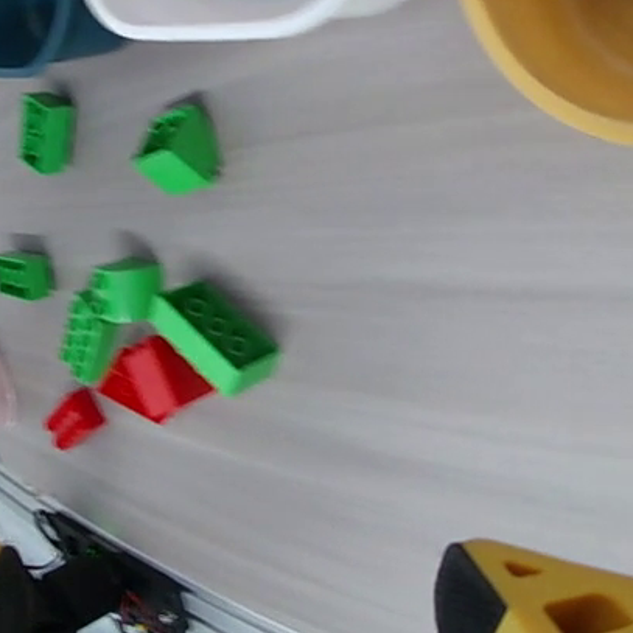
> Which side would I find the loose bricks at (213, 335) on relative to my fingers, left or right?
Left
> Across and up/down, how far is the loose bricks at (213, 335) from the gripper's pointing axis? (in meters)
Left by 0.016 meters, then down by 0.101 meters
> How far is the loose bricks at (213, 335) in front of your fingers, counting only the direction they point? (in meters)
0.217 meters
